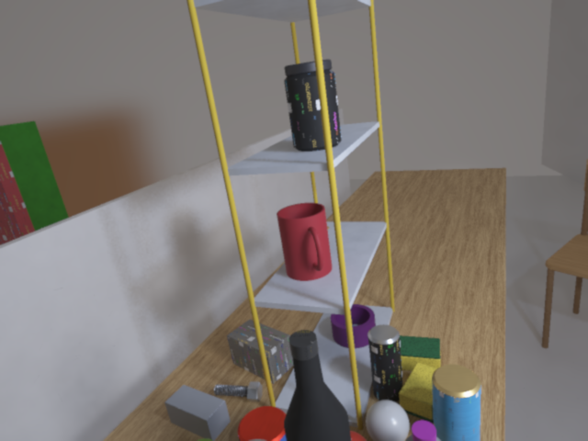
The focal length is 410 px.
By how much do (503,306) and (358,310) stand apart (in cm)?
33.7

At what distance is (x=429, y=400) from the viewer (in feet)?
2.176

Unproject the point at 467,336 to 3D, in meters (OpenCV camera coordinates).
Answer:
(0.364, 0.244, 0.855)

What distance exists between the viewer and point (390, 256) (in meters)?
0.926

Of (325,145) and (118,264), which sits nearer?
(325,145)

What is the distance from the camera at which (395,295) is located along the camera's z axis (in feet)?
3.424

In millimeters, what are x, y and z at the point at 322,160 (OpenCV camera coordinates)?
(38, -82, 551)

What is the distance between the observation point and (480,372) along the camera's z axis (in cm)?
75.6

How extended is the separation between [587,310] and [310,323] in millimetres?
1987

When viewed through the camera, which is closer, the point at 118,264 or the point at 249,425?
the point at 249,425

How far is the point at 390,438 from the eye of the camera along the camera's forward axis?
0.608 meters

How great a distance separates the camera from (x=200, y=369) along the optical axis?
87.8 cm

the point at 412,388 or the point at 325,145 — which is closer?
the point at 325,145

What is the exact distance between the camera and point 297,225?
666mm

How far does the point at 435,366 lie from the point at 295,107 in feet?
1.766

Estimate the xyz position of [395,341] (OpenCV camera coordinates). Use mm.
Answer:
(168, 200, 674)

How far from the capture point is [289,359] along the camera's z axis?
836mm

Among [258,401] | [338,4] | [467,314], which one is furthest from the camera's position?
[467,314]

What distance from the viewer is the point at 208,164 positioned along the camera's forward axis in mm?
1217

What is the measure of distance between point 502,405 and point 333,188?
48.2 cm

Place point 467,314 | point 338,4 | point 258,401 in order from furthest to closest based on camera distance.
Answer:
point 467,314 → point 258,401 → point 338,4

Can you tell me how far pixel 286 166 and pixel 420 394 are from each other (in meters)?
0.442

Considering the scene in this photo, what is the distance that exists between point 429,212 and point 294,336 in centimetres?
123.3
